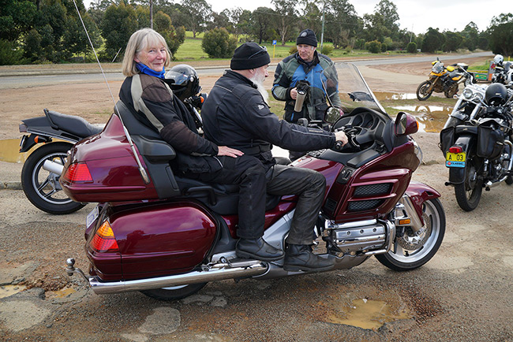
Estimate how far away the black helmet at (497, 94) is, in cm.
560.9
